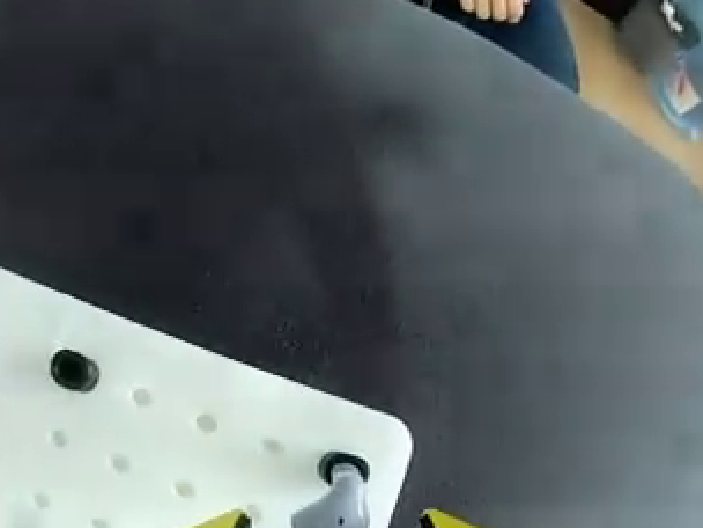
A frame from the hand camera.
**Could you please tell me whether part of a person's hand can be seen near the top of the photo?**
Yes, part of a person's hand can be seen near the top of the photo.

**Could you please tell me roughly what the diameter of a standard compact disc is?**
A standard compact disc is about 12 centimetres in diameter.

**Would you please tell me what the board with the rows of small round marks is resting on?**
The board is resting on a dark tabletop.

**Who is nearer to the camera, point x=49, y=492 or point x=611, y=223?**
point x=49, y=492

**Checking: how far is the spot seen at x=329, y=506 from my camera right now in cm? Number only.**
10.1

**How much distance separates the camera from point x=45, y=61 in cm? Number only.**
16.2

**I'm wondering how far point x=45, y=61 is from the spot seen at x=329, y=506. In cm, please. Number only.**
19.6

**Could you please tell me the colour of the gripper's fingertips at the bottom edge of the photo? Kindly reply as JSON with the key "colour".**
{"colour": "yellow"}

